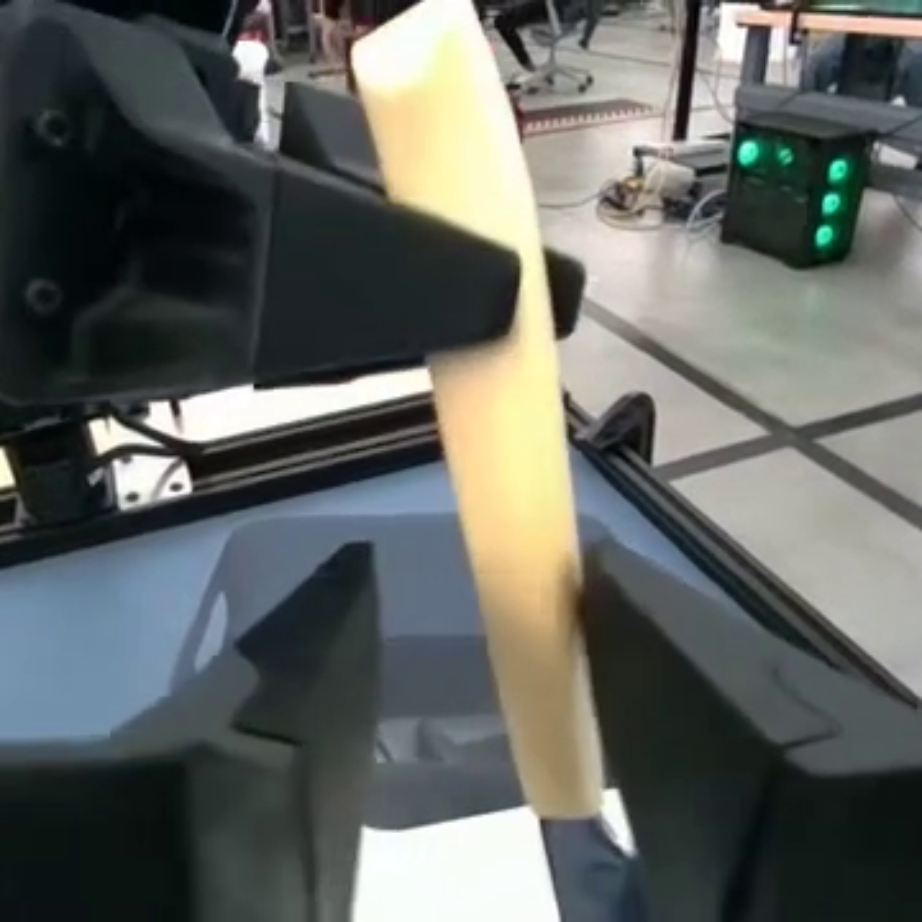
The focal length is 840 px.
**Determine the axial distance between the fingertips and the pale yellow flat-handled utensil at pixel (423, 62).
[A] 0.4 inches
[B] 0.8 inches**
B

**Are the gripper and the pale yellow flat-handled utensil aligned to within 2 inches?
[A] No
[B] Yes**
A

